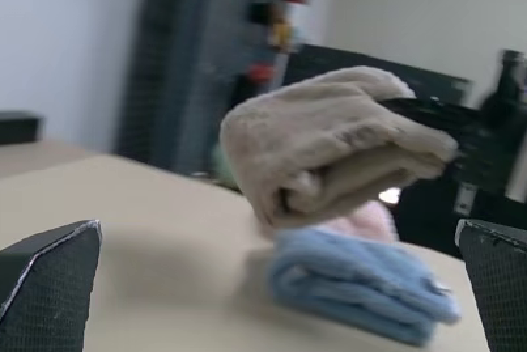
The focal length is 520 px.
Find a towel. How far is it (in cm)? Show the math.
Pixel: (314, 148)
Opposite edges: (234, 177), (408, 119)
Size in the image = sqrt((408 - 234)^2 + (177 - 119)^2) = 183 px
True size: about 12.5 cm
Depth = focal length * true size / size in the image = 520 * 12.5 / 183 = 35.5 cm
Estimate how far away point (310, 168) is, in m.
0.336
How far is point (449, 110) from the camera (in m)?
0.351
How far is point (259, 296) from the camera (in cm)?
42.6
